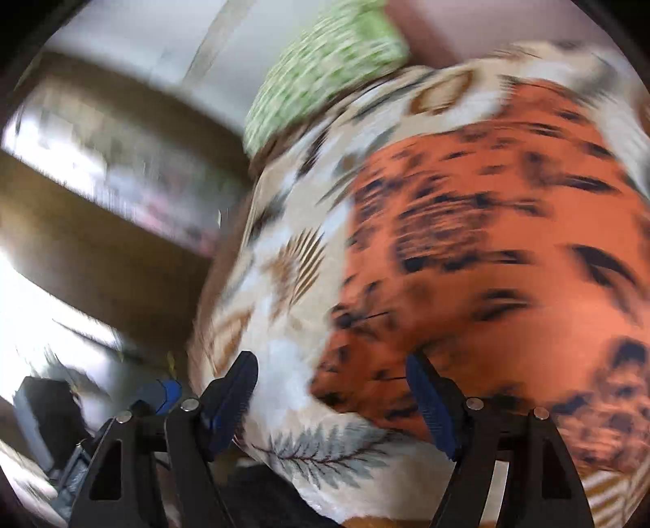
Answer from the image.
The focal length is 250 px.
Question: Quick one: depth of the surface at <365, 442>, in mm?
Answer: About 164 millimetres.

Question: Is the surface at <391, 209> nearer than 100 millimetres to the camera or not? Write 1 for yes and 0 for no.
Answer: 0

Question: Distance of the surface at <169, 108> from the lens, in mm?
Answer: Close to 694 millimetres.

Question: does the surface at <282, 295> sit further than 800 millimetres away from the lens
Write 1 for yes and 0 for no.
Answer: 0

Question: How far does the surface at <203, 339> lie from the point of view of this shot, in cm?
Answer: About 48.2 centimetres from the camera.

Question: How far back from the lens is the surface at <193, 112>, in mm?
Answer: Looks like 772 millimetres.

